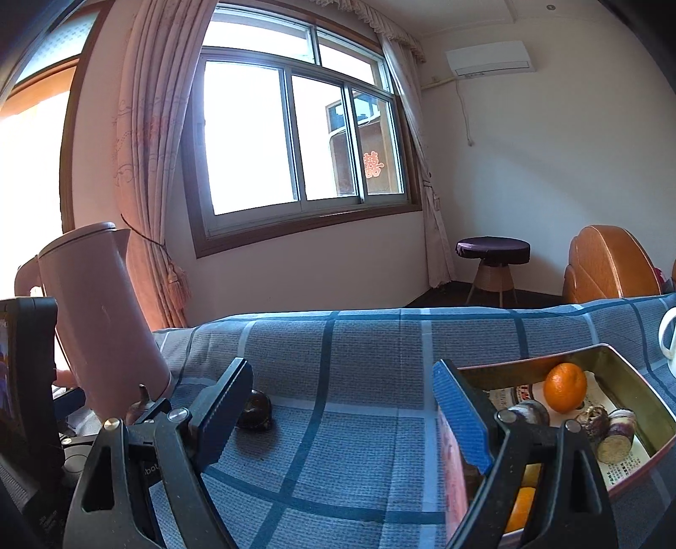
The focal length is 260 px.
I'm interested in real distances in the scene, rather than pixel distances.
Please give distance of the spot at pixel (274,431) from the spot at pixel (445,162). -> about 2.556m
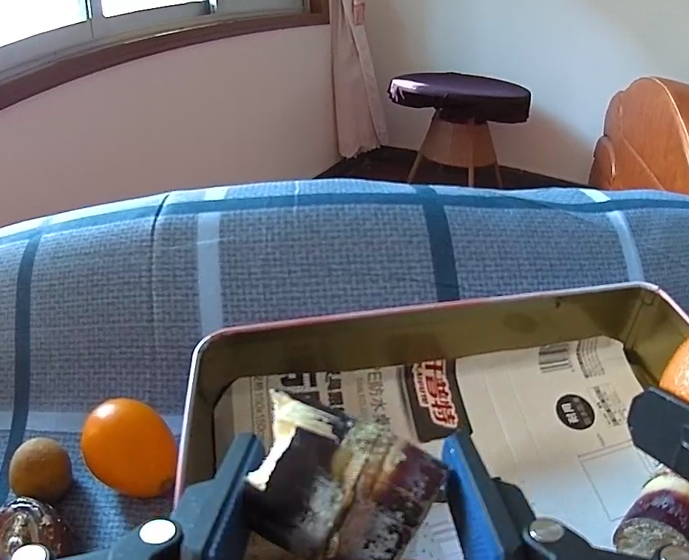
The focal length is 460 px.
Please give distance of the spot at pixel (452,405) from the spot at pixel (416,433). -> about 0.020m
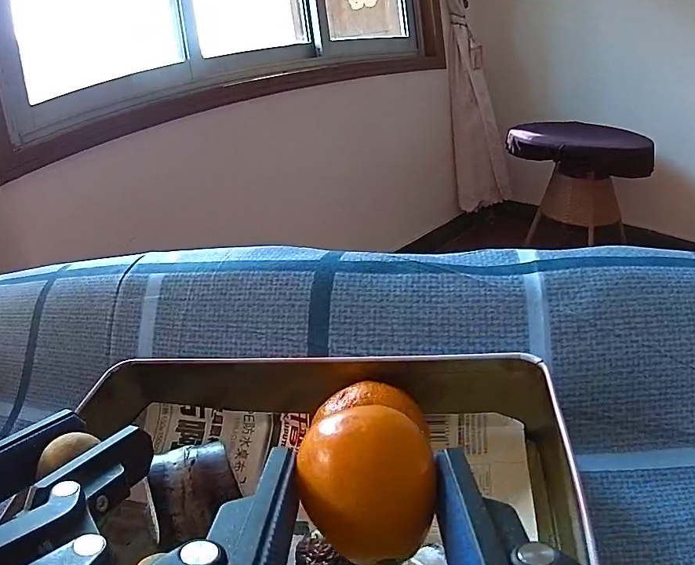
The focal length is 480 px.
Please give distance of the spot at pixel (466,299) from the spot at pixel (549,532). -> about 0.113m
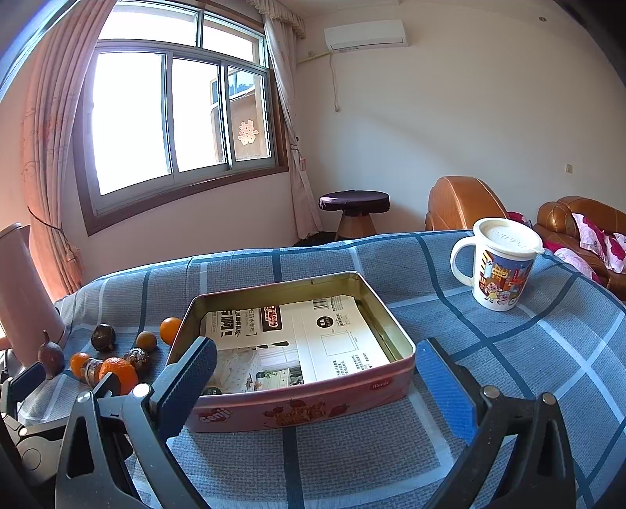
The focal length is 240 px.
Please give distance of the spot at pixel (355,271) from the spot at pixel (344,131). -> about 2.312m
